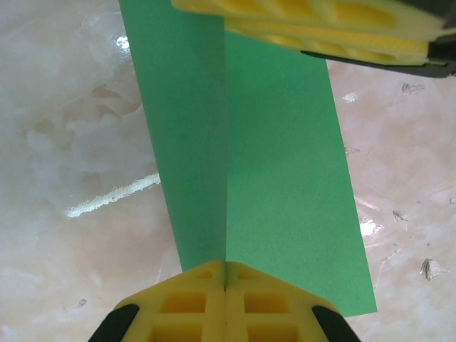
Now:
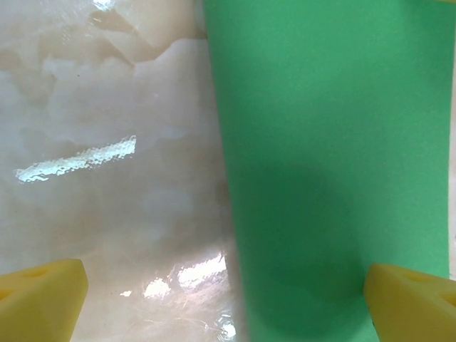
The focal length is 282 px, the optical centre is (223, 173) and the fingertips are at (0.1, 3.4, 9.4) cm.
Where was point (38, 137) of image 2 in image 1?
[67, 170]
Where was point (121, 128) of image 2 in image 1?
[117, 159]
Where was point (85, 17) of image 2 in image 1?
[89, 92]
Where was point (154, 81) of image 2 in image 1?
[135, 125]
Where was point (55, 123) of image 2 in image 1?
[76, 161]
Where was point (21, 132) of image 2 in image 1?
[57, 169]
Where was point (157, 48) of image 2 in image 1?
[134, 104]
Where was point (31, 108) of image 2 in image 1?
[61, 153]
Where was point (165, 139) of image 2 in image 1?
[146, 163]
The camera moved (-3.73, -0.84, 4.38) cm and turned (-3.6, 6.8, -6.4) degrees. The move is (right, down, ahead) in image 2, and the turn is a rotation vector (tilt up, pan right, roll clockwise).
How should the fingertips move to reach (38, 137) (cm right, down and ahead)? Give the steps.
Match in image 1: (67, 170)
Lens distortion: small
Corrected for the turn = (67, 170) rotated by (3.6, -6.8, 6.4) degrees = (22, 131)
Disparity in x = 22 − 38 = -16 px
Pixels from centre = 22 − 223 = -201 px
Depth = (focal length × move right − pixels from centre × move ahead) ÷ disparity = (282 × (-3.73) − (-201) × 4.38) ÷ (-16) = (-1051.86 − (-880.38)) ÷ (-16) = -171.48 ÷ (-16) = 10.7 cm
Right of the camera ≈ -7.2 cm
Down from the camera ≈ -1.4 cm
Offset = (right, down, depth) − fingertips = (-7.2, -1.4, 10.7) − (0.1, 3.4, 9.4) = (-7.3, -4.8, 1.3) cm
Between the fingers? no
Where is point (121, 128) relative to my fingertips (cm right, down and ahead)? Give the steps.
Match in image 1: (117, 159)
Lens distortion: small
Corrected for the turn = (117, 159) rotated by (3.6, -6.8, 6.4) degrees = (79, 126)
Disparity in x = 79 − 121 = -42 px
Pixels from centre = 79 − 223 = -144 px
Depth = (focal length × move right − pixels from centre × move ahead) ÷ disparity = (282 × (-3.73) − (-144) × 4.38) ÷ (-42) = (-1051.86 − (-630.72)) ÷ (-42) = -421.14 ÷ (-42) = 10.0 cm
Right of the camera = (x − centre x) × depth ÷ focal length = (121 − 223) × 10.0 ÷ 282 = -3.6 cm
Down from the camera = (y − centre y) × depth ÷ focal length = (128 − 173) × 10.0 ÷ 282 = -1.6 cm
Offset = (right, down, depth) − fingertips = (-3.6, -1.6, 10.0) − (0.1, 3.4, 9.4) = (-3.7, -5.0, 0.6) cm
Between the fingers? no
